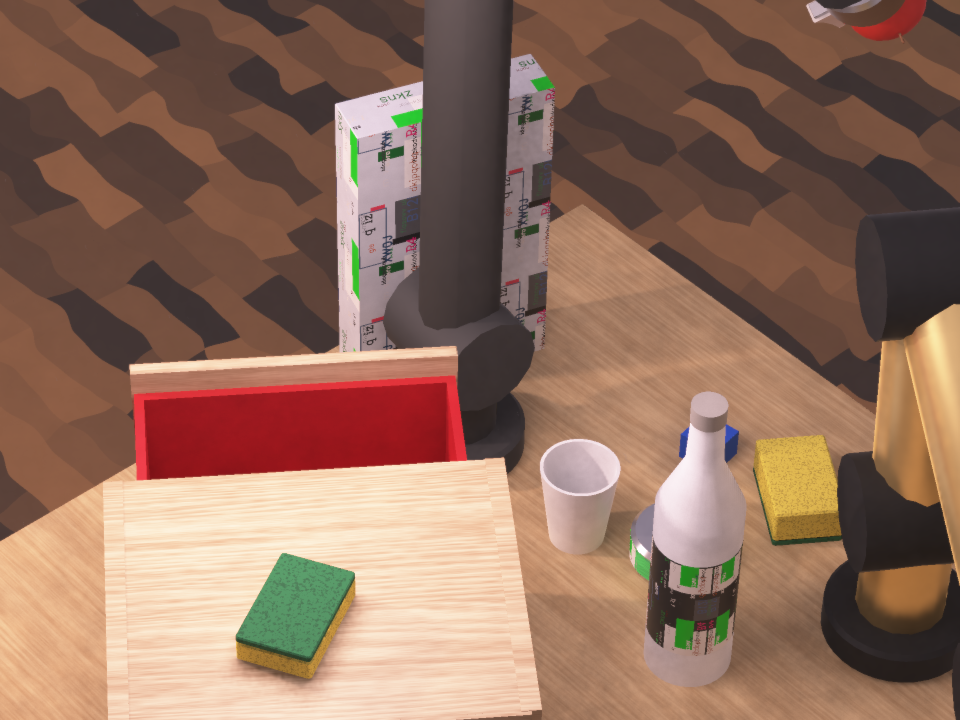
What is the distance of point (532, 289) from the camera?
300.2 centimetres

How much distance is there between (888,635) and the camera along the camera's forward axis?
275.5cm

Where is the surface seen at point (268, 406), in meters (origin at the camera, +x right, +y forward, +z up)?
(-0.175, 2.653, -0.038)

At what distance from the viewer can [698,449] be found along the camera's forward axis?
259.3 cm

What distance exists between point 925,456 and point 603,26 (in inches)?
85.08

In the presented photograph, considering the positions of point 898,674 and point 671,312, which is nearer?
point 898,674

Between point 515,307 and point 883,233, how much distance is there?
565 millimetres

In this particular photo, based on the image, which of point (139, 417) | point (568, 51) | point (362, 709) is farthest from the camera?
point (568, 51)

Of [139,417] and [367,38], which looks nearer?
[139,417]

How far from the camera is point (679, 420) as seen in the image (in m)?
2.994

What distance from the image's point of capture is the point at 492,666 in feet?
7.791

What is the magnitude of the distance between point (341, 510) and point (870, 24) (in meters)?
0.718

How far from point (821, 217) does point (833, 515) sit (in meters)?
1.580

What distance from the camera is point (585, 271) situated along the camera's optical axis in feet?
10.319

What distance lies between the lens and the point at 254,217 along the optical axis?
4377 millimetres

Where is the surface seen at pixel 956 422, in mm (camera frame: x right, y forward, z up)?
(375, 2519, -49)

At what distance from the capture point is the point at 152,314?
4230 mm
